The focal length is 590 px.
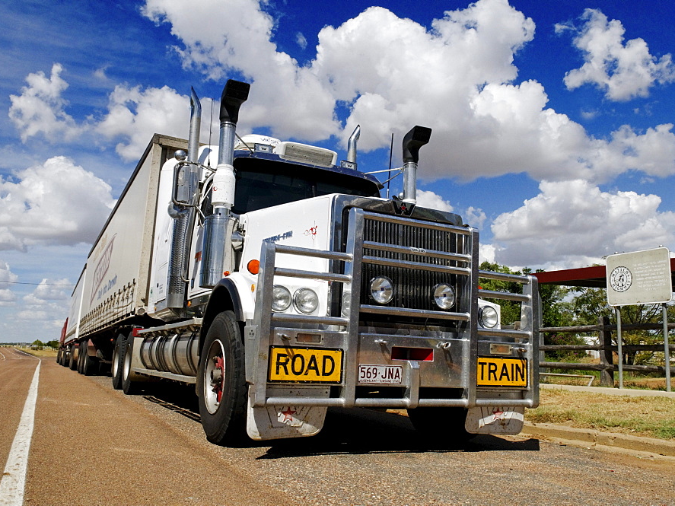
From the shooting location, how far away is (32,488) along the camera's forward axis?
3.58 metres

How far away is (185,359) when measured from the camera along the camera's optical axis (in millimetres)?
6941

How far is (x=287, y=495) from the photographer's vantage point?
351 cm

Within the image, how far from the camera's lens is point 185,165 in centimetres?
672

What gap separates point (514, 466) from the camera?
471 cm

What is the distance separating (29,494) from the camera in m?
3.46

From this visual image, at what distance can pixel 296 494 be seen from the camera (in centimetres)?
353

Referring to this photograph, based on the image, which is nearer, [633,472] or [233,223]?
[633,472]

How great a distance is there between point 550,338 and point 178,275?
1081 inches

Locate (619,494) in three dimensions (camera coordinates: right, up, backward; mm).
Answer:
(1852, -1587, -3934)

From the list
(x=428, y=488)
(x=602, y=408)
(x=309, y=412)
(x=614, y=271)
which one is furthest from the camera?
(x=614, y=271)

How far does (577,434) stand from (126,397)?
23.2ft

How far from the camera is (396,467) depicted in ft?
14.6

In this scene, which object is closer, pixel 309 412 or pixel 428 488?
pixel 428 488

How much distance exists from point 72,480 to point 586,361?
935 inches

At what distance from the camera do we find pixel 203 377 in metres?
5.58

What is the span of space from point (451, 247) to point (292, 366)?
1.90 m

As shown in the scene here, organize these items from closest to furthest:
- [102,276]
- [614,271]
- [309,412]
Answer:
[309,412] < [614,271] < [102,276]

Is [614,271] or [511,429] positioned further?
[614,271]

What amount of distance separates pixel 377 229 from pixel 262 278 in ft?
3.69

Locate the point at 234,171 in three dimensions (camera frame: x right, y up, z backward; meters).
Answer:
(-1.13, 0.90, -6.53)

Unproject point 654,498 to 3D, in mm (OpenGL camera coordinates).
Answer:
(2038, -1583, -3852)

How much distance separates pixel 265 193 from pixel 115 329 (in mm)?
7454
